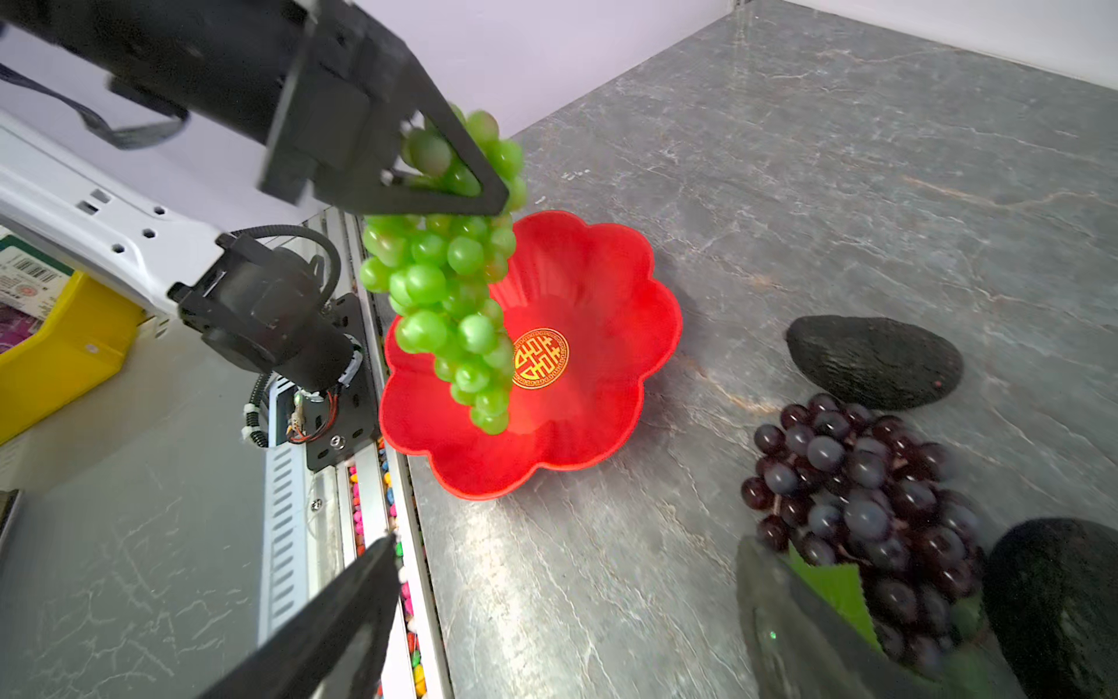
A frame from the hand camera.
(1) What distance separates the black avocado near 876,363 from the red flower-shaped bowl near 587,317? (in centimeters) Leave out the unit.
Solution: 21.6
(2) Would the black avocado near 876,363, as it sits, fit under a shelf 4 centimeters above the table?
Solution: No.
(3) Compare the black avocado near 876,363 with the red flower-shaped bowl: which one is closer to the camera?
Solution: black avocado
